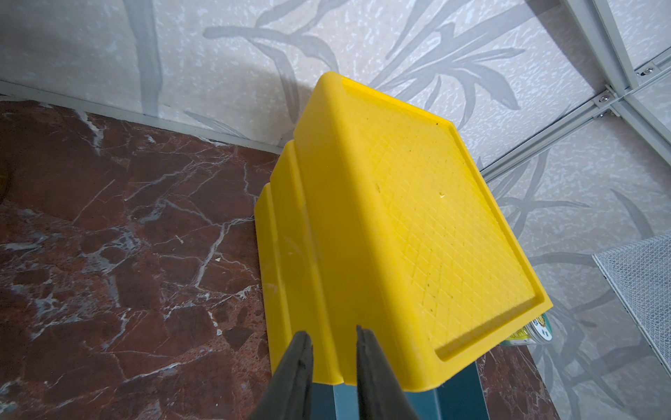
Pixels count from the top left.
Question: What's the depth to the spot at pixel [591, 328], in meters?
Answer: Approximately 0.522 meters.

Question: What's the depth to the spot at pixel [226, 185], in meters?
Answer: Approximately 0.347 meters.

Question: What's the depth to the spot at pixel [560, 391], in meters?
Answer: Approximately 0.556 meters.

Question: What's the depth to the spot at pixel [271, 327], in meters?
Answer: Approximately 0.263 meters.

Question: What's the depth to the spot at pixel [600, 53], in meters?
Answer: Approximately 0.392 meters.

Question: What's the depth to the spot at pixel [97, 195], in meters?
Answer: Approximately 0.262 meters.

